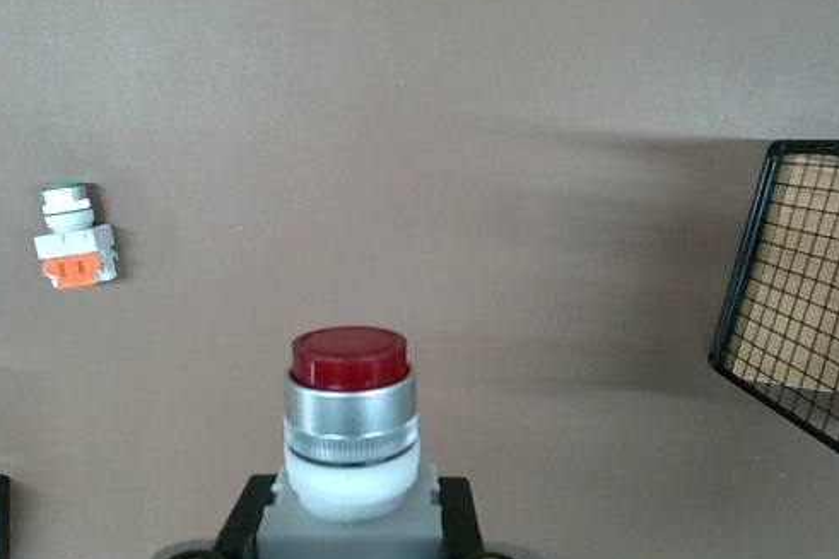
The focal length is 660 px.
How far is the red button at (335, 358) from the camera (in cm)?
13.1
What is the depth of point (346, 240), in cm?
43.4
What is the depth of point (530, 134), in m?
0.422
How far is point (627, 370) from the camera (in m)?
0.460
